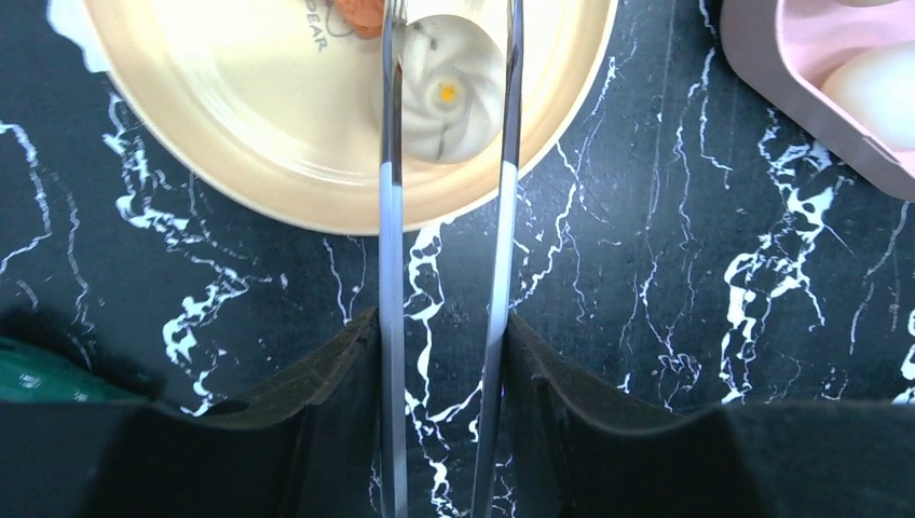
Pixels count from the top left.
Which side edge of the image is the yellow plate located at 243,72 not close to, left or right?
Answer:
right
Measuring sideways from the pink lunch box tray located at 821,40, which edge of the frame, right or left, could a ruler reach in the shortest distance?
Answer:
right
